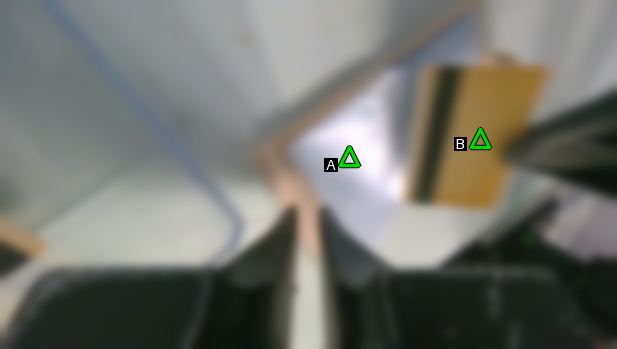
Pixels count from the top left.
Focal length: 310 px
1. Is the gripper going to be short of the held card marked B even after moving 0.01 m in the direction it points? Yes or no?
Yes
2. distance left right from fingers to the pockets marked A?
0.023 m right
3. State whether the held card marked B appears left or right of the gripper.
Right
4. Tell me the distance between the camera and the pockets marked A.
Approximately 0.174 m
